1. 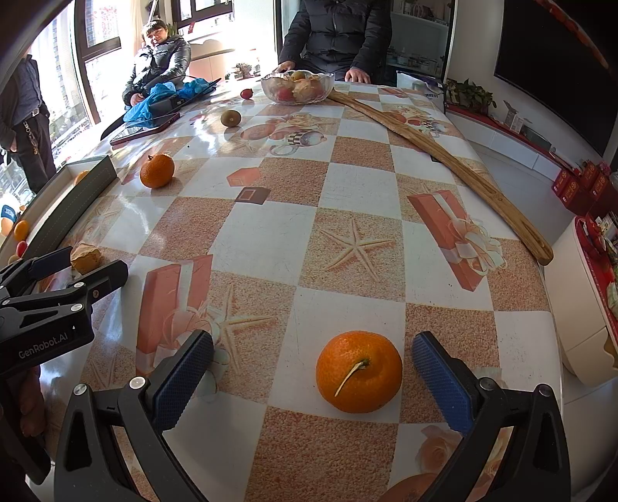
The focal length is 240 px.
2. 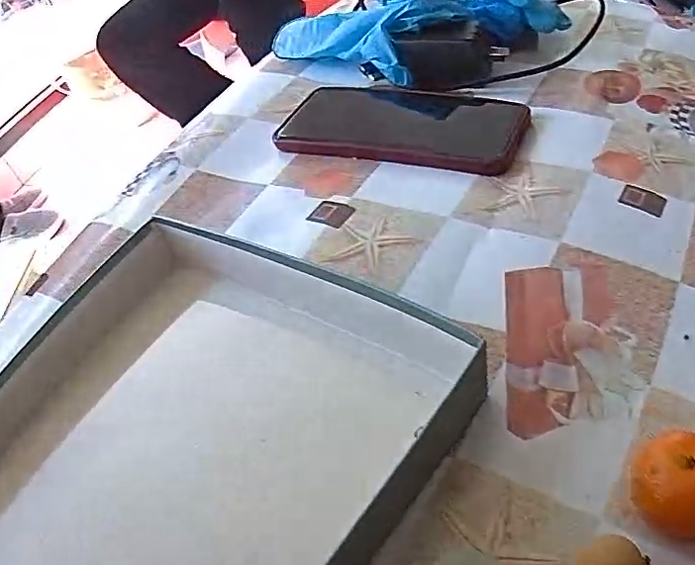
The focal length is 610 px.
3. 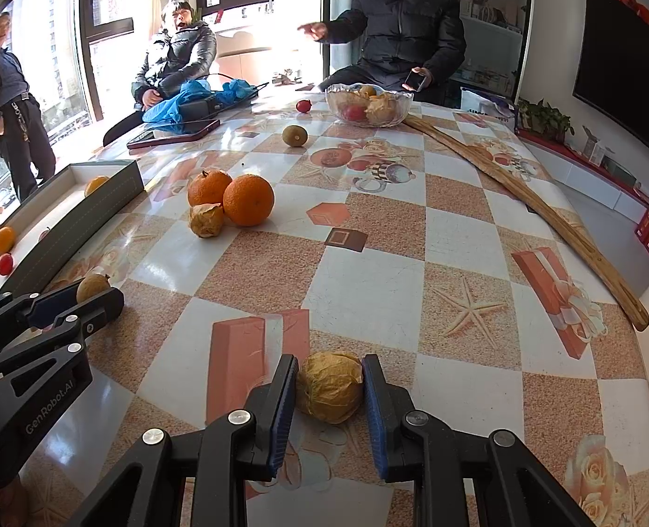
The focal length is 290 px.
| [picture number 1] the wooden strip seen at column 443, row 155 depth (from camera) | 20.7 cm |
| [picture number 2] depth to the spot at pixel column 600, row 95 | 39.0 cm |
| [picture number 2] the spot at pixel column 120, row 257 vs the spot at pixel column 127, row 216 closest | The spot at pixel column 120, row 257 |
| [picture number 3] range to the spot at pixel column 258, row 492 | 8.4 cm |
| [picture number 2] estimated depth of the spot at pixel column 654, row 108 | 37.1 cm |
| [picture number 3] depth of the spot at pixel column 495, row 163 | 30.3 cm |
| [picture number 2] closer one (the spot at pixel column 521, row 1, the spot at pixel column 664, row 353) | The spot at pixel column 664, row 353 |
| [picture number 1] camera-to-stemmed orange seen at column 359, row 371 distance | 8.3 cm |
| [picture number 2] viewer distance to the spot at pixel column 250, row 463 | 24.6 cm |
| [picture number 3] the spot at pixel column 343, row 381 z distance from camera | 9.9 cm |
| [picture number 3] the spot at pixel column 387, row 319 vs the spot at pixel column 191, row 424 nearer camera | The spot at pixel column 191, row 424 |
